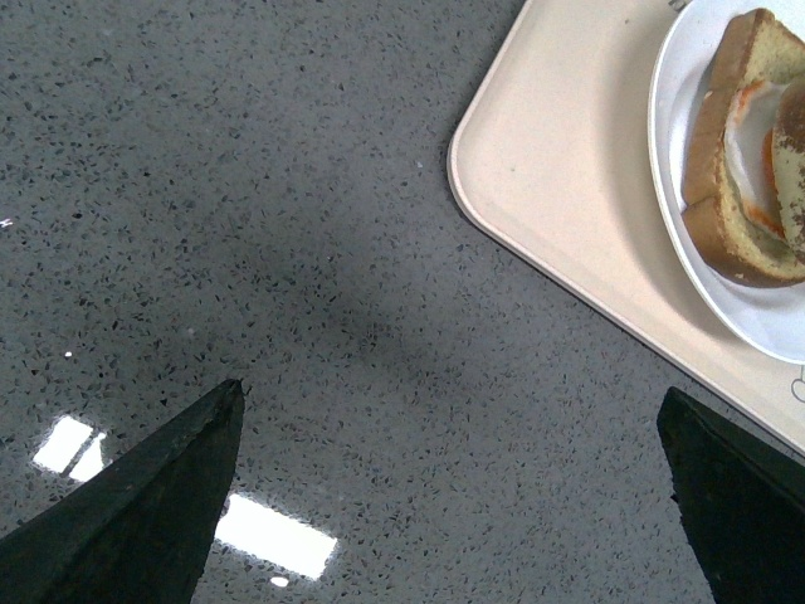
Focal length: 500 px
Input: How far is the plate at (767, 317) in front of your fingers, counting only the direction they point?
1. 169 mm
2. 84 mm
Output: 1. 169 mm
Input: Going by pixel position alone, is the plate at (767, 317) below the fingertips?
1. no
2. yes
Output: 1. no
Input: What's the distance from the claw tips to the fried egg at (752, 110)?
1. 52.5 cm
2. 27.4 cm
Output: 2. 27.4 cm
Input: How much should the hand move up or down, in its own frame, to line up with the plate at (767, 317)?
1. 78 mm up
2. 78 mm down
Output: 2. 78 mm down
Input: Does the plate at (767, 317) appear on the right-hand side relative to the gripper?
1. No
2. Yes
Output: 2. Yes
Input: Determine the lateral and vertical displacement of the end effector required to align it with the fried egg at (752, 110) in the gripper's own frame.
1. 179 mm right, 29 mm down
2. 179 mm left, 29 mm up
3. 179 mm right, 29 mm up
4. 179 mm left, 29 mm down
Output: 3. 179 mm right, 29 mm up
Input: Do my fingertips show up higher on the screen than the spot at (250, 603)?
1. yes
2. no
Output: 1. yes
